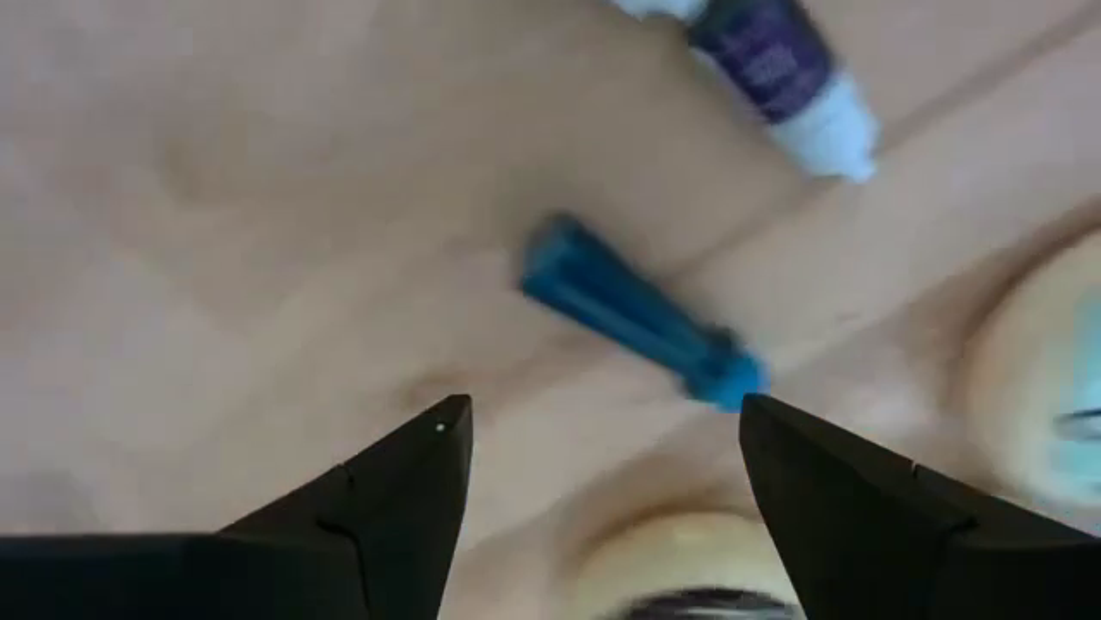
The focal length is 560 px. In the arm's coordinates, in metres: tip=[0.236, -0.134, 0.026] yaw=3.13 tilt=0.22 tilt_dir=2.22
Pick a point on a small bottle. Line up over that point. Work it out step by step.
Small bottle: pixel (754, 37)
Spot straight below the gripper: (574, 316)
Error right in the image ≈ 0.029 m
Error up in the image ≈ 0.064 m
Image right, in the arm's axes = (cos(yaw), sin(yaw)) = (cos(3.13), sin(3.13)) = (-1.000, 0.012)
Image up, in the arm's axes = (-sin(yaw), cos(yaw)) = (-0.012, -1.000)
Move = error right * image right + error up * image up = 0.029 * (-1.000, 0.012) + 0.064 * (-0.012, -1.000) = (-0.030, -0.064) m
Target = tip + move = (0.236, -0.134) + (-0.030, -0.064) = (0.206, -0.198) m
Length of the move = sqrt((-0.030)^2 + (-0.064)^2) = 0.071 m
Already lined up (within 0.02 m)? 0.071 >= 0.02, so no
